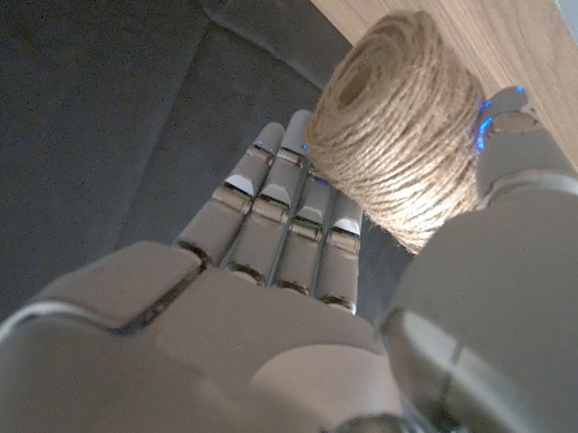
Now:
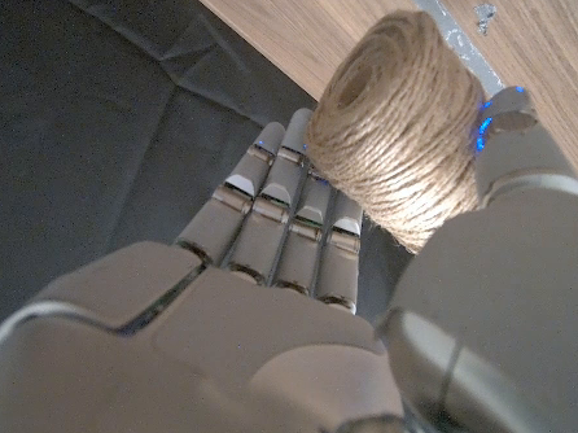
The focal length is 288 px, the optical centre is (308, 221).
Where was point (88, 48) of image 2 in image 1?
out of view
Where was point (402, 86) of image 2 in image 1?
moved
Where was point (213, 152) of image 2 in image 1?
[245, 97]
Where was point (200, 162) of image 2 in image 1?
[232, 107]
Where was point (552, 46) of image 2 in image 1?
out of view
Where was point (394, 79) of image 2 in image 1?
moved
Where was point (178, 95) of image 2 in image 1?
[211, 31]
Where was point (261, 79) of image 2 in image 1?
[298, 19]
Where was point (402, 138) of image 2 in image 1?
moved
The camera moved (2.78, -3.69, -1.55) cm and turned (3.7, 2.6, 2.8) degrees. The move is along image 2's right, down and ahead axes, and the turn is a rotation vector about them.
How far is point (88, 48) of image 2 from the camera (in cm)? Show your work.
In image 1: out of view, so can't triangulate
Depth by eye: about 36.8 cm
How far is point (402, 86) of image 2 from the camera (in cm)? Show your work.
In image 1: it moved, so can't triangulate
Depth by eye: about 9.6 cm
